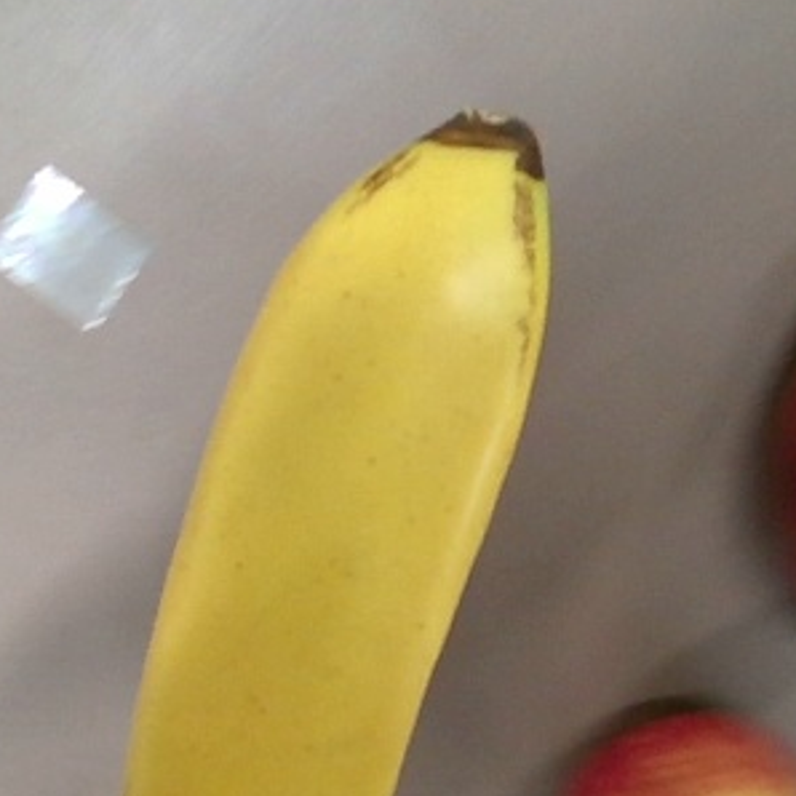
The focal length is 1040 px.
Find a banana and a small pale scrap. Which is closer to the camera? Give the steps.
Banana: at (380, 385), depth: about 10.5 cm
Small pale scrap: at (60, 244), depth: about 23.5 cm
Depths: 10.5 < 23.5
Closer to the camera: banana
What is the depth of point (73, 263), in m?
0.237
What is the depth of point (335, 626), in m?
0.107
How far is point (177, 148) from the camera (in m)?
0.229
